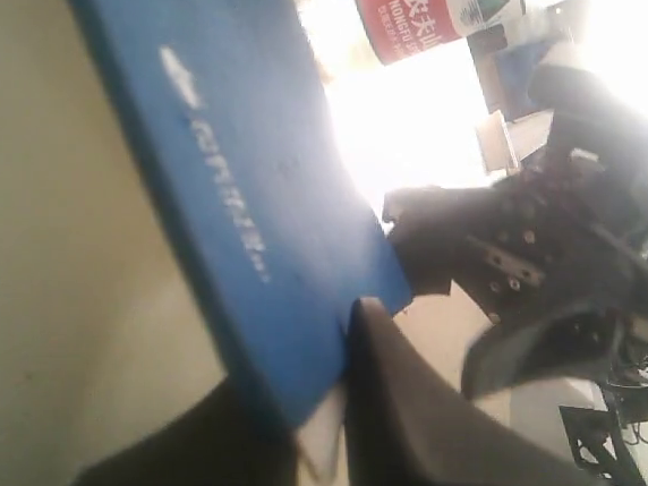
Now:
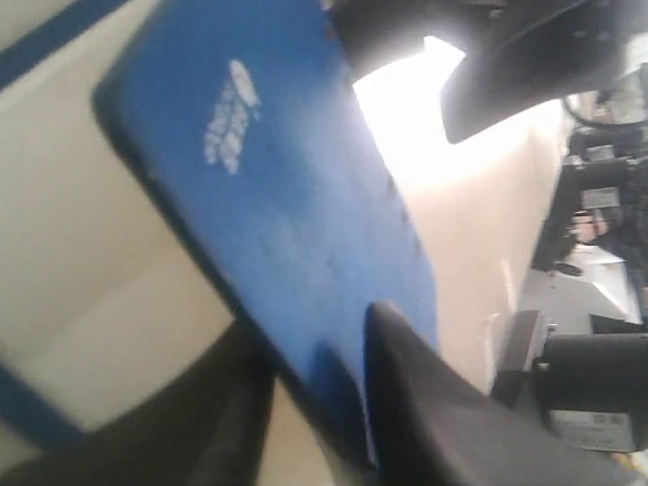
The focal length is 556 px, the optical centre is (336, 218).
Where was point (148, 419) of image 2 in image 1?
on the gripper
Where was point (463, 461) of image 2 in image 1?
on the gripper
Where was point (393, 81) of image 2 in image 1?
hidden
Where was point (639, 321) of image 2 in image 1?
[604, 408]
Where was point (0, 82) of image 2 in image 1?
out of view
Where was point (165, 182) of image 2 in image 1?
moved
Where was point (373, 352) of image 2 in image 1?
on the gripper
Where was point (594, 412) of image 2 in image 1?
out of view
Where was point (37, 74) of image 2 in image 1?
out of view
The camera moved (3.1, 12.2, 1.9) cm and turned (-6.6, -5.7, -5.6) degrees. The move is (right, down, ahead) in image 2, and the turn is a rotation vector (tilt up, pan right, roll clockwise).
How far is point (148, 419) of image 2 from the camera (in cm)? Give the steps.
Match in image 1: it moves with the camera, so can't triangulate
Depth ~ 6.9 cm
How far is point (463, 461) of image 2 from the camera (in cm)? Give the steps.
Match in image 1: it moves with the camera, so can't triangulate
Depth ~ 6.1 cm
